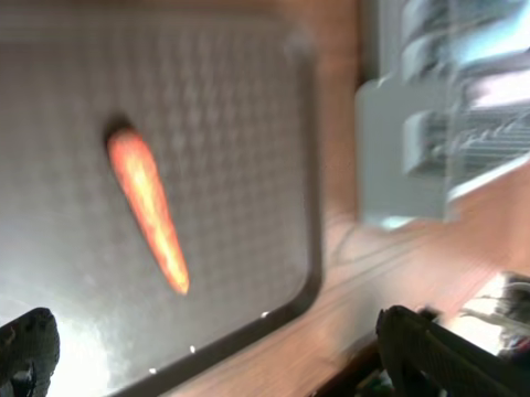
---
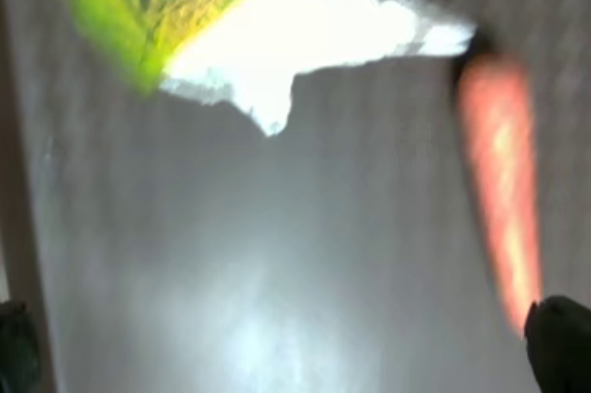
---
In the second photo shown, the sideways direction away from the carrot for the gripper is left.
